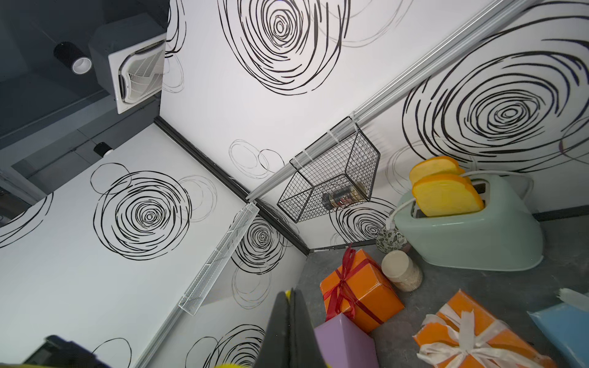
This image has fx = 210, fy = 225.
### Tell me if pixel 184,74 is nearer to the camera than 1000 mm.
Yes.

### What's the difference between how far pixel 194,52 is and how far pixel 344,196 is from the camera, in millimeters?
Around 142 mm deeper.

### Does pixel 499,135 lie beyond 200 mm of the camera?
Yes.

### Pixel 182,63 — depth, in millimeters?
The camera is 649 mm from pixel 182,63.

